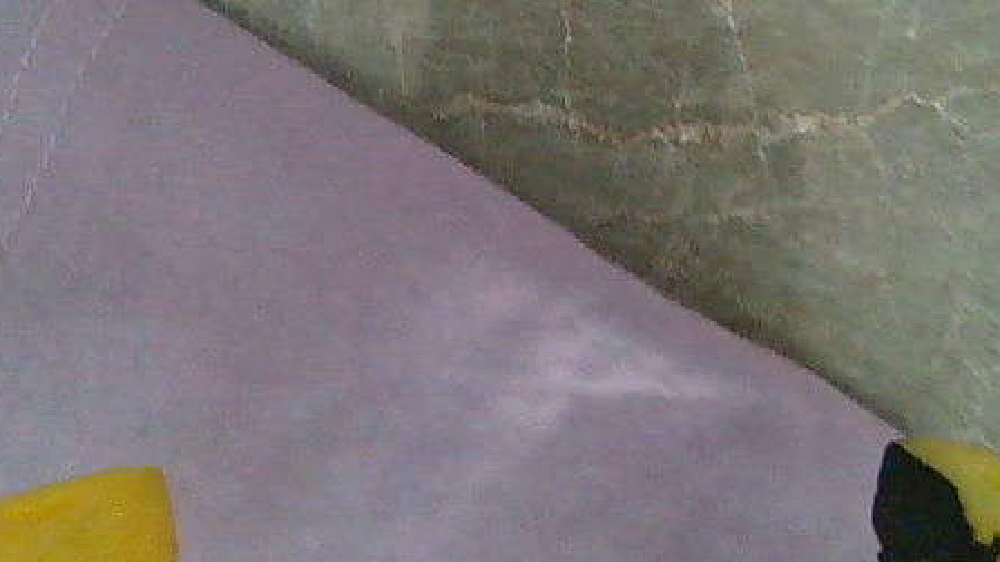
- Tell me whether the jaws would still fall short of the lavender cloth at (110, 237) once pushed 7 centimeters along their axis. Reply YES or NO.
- NO
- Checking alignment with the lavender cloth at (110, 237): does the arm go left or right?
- My answer: left.
